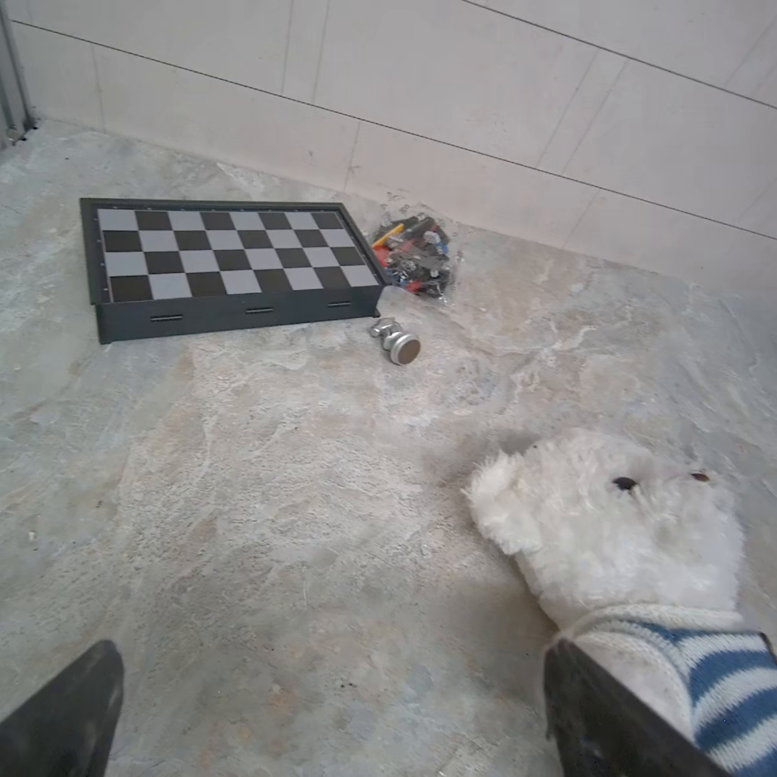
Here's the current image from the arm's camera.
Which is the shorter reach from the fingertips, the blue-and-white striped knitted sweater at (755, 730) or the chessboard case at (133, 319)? the blue-and-white striped knitted sweater
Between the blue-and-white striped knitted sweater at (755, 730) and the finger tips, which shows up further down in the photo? the blue-and-white striped knitted sweater at (755, 730)
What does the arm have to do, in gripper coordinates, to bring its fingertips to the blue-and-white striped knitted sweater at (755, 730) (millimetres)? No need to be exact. 177 mm to the right, then 101 mm down, then 42 mm forward
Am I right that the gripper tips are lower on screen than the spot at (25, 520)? yes
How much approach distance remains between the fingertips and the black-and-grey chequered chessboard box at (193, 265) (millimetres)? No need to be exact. 304 mm
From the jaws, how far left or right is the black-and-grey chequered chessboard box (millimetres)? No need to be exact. 106 mm to the left
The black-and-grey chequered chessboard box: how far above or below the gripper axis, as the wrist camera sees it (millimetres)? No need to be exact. 30 mm up
